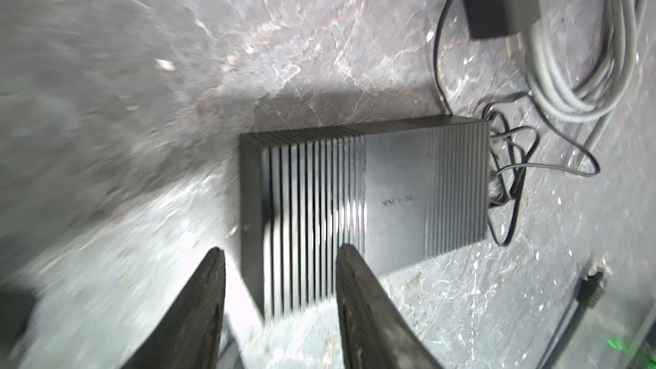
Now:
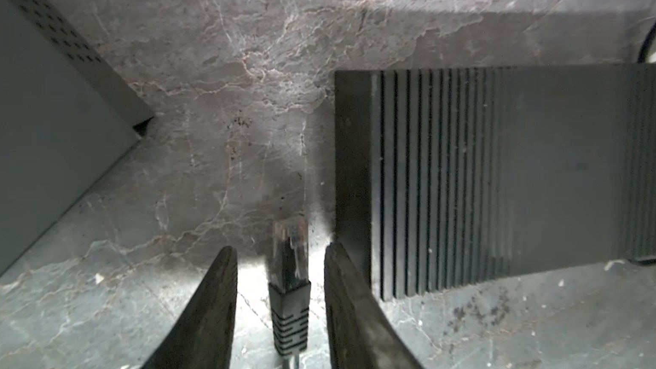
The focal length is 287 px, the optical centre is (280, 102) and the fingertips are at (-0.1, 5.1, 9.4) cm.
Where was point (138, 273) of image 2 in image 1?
out of view
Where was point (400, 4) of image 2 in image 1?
[229, 90]
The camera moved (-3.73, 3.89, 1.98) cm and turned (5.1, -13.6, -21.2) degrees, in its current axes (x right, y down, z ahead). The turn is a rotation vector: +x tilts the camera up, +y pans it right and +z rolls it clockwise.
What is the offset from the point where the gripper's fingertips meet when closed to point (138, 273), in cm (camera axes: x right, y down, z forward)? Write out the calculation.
In image 1: out of view, so can't triangulate
Depth by eye ≈ 10.1 cm
Right of the camera ≈ -5.0 cm
Down from the camera ≈ 5.6 cm
From the fingertips = (right, down, depth) − fingertips = (-5.0, 5.6, 10.1) − (-0.1, 5.1, 9.4) = (-4.9, 0.5, 0.7) cm
Between the fingers? maybe
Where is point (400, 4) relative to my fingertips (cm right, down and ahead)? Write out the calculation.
In image 1: (229, 90)
Lens distortion: small
With the camera's turn undone = (229, 90) rotated by (-5.1, 13.6, 21.2) degrees = (299, 110)
Parallax in y = 110 − 4 = 106 px
Pixels from centre = 110 − 102 = 8 px
Depth = (focal length × move down − pixels from centre × move ahead) ÷ parallax = (287 × 3.89 − 8 × 1.98) ÷ 106 = (1116.43 − 15.84) ÷ 106 = 1100.59 ÷ 106 = 10.4 cm
Right of the camera ≈ 4.4 cm
Down from the camera ≈ -3.3 cm
From the fingertips = (right, down, depth) − fingertips = (4.4, -3.3, 10.4) − (-0.1, 5.1, 9.4) = (4.5, -8.4, 1.0) cm
Between the fingers? no
